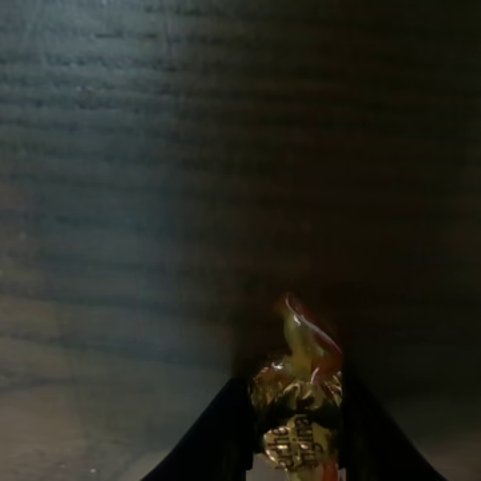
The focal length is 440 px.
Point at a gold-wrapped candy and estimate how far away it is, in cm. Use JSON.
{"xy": [295, 388], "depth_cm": 7.9}
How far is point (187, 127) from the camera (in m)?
0.074
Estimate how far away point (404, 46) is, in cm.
6.9
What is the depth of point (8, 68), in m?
0.069
